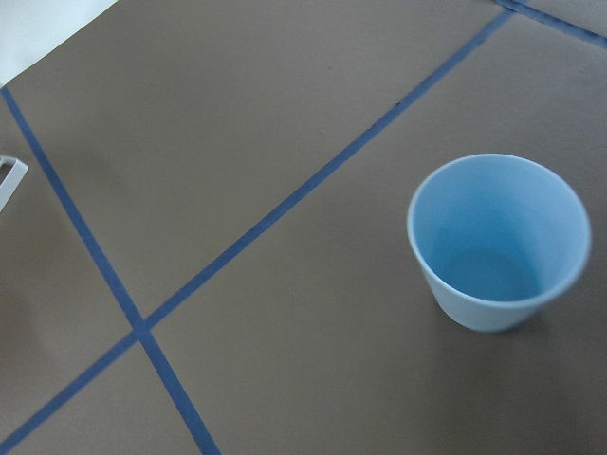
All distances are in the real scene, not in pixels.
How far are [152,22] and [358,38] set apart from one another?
0.254 metres

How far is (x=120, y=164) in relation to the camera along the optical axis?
41.0 centimetres

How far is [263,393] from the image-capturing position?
0.916 feet

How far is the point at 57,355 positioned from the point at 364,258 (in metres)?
0.242

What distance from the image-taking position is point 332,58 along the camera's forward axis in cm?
40.0

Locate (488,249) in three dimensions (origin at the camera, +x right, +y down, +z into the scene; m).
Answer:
(0.116, 0.012, 0.277)

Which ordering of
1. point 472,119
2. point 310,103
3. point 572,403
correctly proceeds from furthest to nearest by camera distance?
point 310,103 > point 472,119 > point 572,403

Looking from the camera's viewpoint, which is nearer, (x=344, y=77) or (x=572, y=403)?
(x=572, y=403)

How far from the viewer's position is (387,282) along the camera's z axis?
291 mm

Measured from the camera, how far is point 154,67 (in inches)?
18.25

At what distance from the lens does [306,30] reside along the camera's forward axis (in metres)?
0.426

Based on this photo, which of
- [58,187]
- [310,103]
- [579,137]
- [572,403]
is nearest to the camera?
[572,403]

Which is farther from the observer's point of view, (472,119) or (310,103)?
(310,103)

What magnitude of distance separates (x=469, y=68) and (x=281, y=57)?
0.171 metres

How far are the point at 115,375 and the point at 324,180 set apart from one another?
0.682 feet

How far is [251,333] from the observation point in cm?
30.0

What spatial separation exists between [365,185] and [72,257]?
252 millimetres

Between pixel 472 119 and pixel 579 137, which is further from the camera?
pixel 472 119

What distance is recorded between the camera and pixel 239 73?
0.424 metres

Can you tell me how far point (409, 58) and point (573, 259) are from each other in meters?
0.233

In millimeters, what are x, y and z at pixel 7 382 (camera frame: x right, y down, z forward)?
(-225, 116, 333)

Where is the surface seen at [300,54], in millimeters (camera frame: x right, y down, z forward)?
(-4, -165, 413)

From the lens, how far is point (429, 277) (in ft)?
0.722
